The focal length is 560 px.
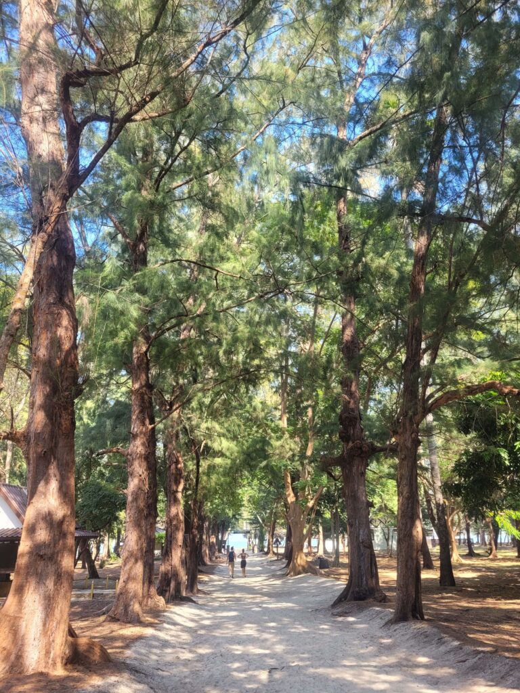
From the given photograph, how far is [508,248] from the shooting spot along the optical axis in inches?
272

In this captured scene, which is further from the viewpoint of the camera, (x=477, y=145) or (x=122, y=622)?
(x=122, y=622)

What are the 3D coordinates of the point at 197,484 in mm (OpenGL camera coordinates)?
(-2024, -4453, -18062)

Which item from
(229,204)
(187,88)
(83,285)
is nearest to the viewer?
(187,88)

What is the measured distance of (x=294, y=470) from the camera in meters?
24.4

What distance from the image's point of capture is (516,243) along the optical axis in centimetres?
688

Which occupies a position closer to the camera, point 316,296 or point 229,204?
point 316,296

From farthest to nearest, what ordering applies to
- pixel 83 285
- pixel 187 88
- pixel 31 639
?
pixel 83 285, pixel 187 88, pixel 31 639

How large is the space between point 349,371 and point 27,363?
7.28 meters

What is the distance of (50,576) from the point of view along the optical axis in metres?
5.96

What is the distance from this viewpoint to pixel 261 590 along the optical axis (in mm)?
21469

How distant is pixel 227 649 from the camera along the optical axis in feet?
29.8

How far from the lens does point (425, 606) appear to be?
11.7 meters

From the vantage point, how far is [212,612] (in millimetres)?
14203

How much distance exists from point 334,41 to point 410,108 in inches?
59.6

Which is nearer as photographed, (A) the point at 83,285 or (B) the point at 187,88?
(B) the point at 187,88

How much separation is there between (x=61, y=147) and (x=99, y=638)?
7.26m

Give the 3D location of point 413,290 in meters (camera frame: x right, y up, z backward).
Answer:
(2.81, 1.03, -10.26)

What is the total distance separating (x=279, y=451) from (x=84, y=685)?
15.0m

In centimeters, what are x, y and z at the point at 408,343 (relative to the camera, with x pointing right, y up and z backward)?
(272, 6, -1023)

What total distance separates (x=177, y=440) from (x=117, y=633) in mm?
6263

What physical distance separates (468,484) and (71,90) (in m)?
11.5

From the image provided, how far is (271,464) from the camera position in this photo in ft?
66.9
